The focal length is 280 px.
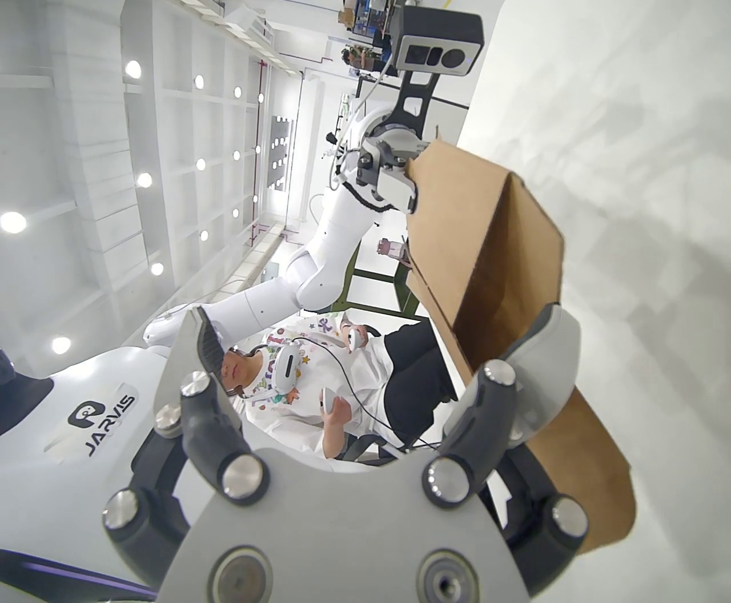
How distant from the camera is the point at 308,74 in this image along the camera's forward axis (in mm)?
5923

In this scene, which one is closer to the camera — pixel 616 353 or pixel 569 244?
pixel 616 353

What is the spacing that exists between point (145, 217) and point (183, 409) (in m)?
5.880

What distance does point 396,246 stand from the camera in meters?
1.177

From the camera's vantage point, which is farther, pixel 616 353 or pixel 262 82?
pixel 262 82

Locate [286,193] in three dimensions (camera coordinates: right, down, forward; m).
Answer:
(-1.881, -2.479, 7.048)

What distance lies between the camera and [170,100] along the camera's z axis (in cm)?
425.9

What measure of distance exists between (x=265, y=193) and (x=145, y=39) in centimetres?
379.9

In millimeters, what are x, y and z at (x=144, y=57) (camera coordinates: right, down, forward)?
(-3210, -3486, 3700)

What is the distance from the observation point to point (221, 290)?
6.197 metres

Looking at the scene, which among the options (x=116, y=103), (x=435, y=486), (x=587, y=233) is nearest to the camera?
(x=435, y=486)

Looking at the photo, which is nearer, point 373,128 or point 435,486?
point 435,486

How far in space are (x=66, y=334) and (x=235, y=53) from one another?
607.5cm

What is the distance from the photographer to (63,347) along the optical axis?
133.82 inches

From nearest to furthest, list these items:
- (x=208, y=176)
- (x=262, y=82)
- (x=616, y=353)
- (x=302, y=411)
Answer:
(x=616, y=353)
(x=302, y=411)
(x=208, y=176)
(x=262, y=82)

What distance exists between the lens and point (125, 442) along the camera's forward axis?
26.9 cm

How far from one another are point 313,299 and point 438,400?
0.490 metres

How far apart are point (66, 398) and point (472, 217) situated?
0.448m

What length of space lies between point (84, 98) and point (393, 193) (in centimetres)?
529.0

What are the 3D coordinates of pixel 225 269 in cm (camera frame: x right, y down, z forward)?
(-316.7, -46.0, 642.5)

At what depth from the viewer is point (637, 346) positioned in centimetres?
17.9

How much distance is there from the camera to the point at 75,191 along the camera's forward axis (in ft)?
11.380

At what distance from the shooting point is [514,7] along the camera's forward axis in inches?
15.57
